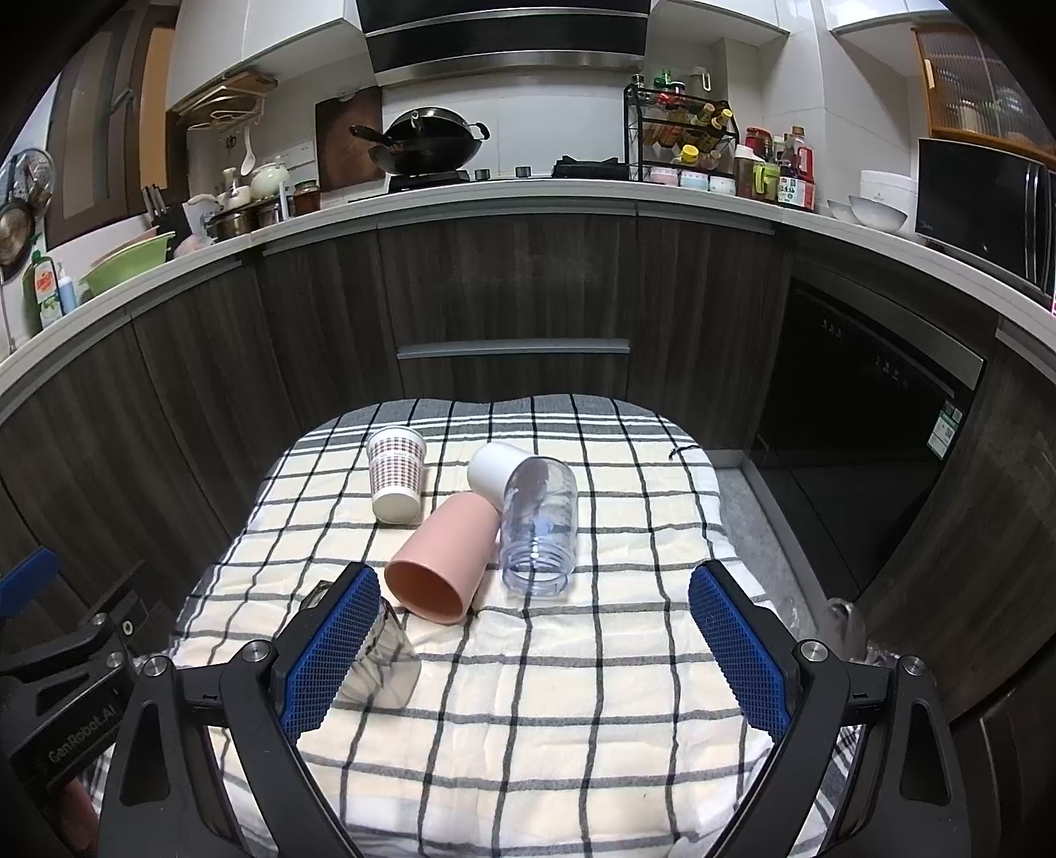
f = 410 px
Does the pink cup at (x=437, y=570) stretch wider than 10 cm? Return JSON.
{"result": false}

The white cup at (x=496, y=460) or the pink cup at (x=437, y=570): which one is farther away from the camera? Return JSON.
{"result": "white cup"}

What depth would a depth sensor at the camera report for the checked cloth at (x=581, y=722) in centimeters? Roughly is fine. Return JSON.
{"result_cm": 25}

